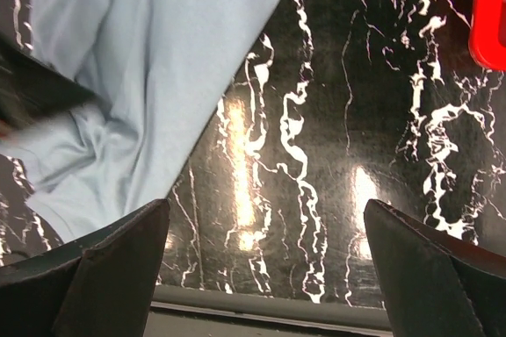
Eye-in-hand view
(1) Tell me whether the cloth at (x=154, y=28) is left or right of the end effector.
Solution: left
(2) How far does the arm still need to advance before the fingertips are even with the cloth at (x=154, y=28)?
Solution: 254 millimetres
